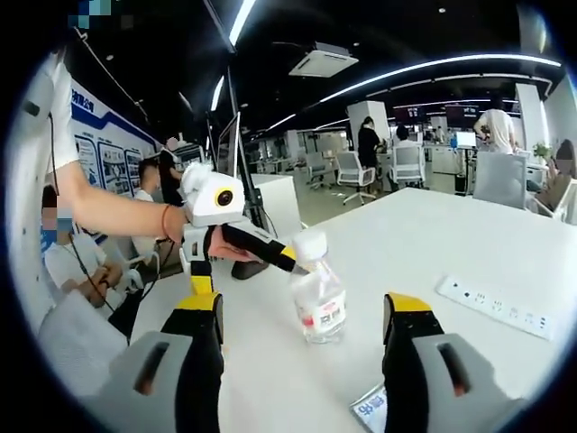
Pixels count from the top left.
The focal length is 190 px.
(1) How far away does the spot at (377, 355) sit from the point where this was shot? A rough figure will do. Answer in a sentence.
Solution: In this image, the depth of the spot at (377, 355) is roughly 0.18 m.
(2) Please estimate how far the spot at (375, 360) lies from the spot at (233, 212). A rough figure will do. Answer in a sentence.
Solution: The real-world distance between the spot at (375, 360) and the spot at (233, 212) is approximately 0.27 m.
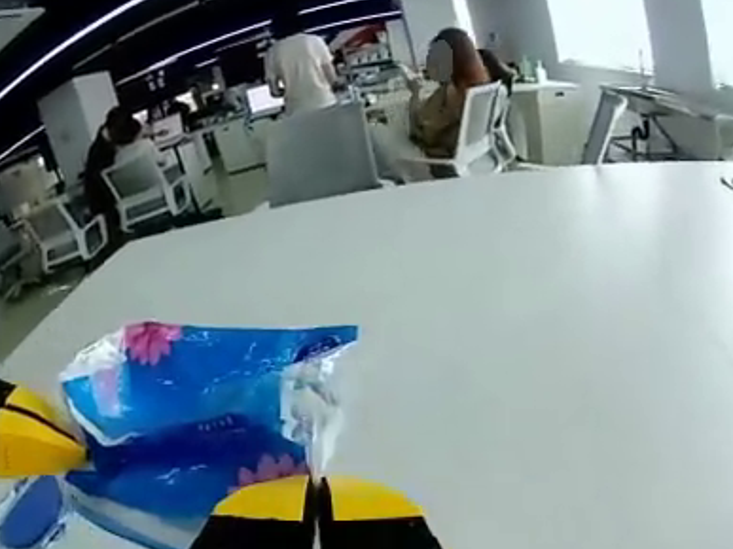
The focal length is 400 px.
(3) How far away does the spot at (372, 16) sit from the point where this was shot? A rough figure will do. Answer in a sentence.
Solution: In this image, the depth of the spot at (372, 16) is roughly 5.25 m.
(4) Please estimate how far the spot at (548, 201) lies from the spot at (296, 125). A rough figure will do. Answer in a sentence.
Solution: The real-world distance between the spot at (548, 201) and the spot at (296, 125) is approximately 1.14 m.
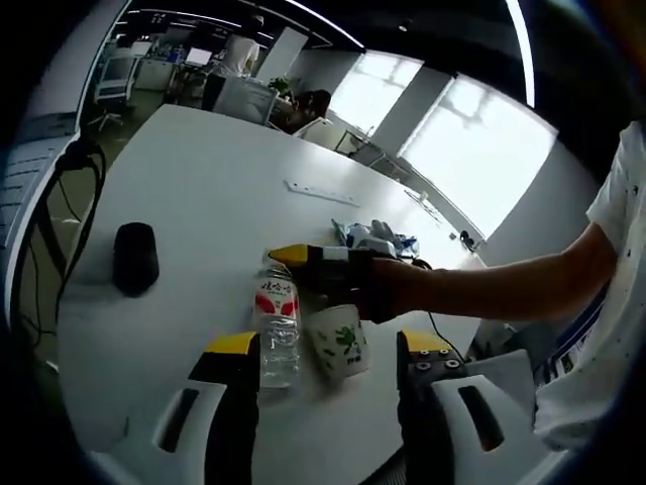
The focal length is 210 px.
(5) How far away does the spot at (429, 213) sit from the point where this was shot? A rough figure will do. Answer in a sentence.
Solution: In this image, the depth of the spot at (429, 213) is roughly 1.49 m.
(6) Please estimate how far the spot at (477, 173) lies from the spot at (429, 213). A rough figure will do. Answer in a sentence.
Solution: The real-world distance between the spot at (477, 173) and the spot at (429, 213) is approximately 1.35 m.
